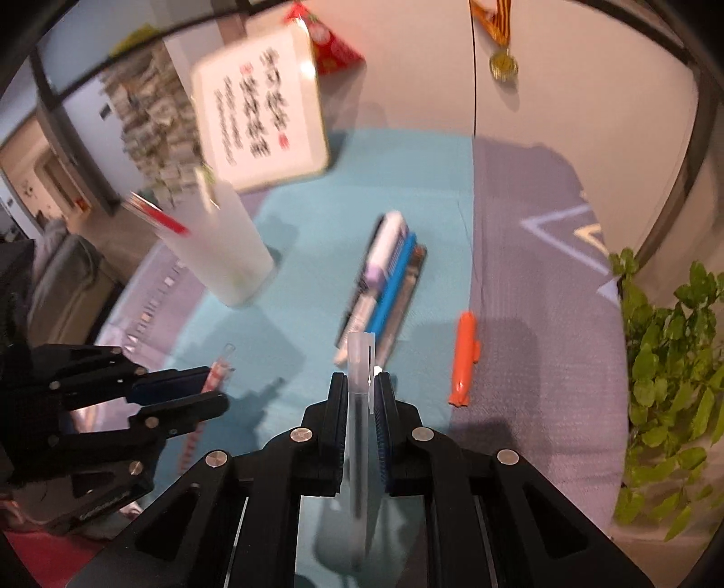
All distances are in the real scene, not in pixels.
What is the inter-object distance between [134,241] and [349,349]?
2160mm

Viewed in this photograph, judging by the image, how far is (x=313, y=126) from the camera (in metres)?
0.30

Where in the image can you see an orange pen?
[464,362]

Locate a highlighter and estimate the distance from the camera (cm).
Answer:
(385, 246), 22.1 cm

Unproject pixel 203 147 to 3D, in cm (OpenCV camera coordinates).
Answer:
(-23.6, -24.5, 32.3)

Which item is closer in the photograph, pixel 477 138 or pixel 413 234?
pixel 413 234

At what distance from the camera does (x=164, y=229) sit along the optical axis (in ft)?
0.61

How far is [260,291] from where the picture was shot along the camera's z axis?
25.0 centimetres

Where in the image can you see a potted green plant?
[670,362]

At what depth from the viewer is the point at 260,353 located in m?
0.21

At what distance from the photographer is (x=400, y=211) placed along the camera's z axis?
275 millimetres

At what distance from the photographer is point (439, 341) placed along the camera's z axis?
7.68 inches

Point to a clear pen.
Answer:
(359, 407)

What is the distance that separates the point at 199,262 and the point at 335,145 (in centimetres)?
31.2

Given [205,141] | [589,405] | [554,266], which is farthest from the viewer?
[205,141]

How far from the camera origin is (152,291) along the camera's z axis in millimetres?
288

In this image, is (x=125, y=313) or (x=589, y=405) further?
(x=125, y=313)

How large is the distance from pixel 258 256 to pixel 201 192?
8.2 cm

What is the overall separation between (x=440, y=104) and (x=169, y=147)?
1.16 meters

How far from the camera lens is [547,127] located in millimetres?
394

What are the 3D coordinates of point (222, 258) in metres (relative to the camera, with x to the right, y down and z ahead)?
(-0.109, -0.040, 0.201)
